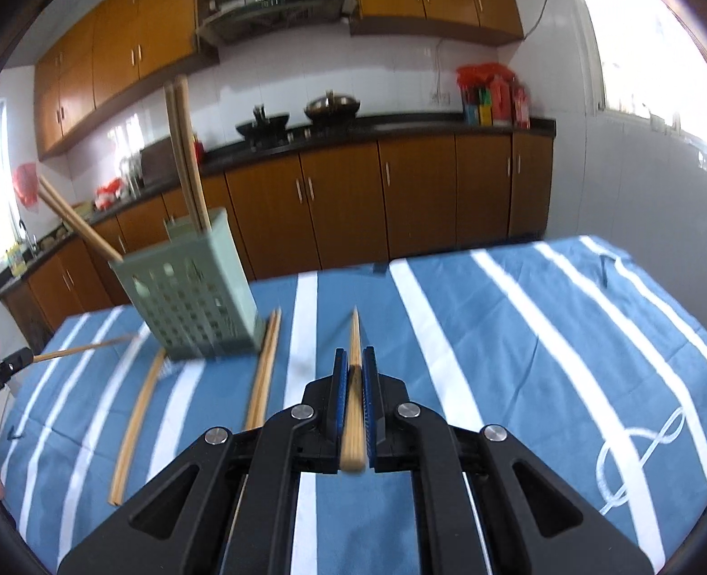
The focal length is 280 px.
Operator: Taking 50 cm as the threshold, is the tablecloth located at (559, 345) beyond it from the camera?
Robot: no
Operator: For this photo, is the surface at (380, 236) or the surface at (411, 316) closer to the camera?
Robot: surface at (411, 316)
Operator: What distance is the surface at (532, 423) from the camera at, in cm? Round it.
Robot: 17
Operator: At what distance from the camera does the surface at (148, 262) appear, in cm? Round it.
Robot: 20
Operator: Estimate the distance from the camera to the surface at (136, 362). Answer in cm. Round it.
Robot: 28
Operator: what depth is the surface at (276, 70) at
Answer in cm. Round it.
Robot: 132
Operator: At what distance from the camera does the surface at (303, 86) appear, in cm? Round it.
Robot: 141
